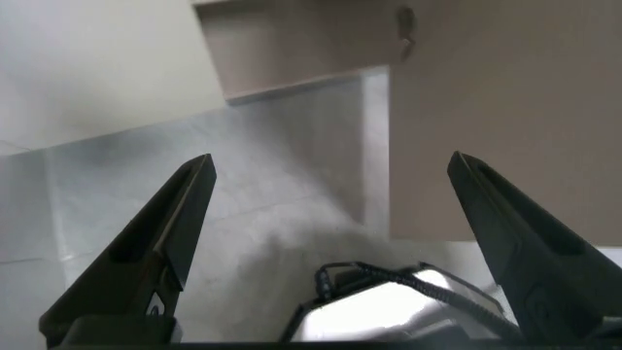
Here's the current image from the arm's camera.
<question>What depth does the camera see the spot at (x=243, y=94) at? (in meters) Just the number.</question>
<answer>0.662</answer>
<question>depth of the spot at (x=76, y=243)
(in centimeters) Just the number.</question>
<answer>69.8</answer>
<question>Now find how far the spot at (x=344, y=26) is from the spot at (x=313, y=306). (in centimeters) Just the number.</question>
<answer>59.7</answer>
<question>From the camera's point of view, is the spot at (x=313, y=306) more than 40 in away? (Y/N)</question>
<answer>N</answer>
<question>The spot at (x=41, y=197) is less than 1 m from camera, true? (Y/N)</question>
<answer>Y</answer>
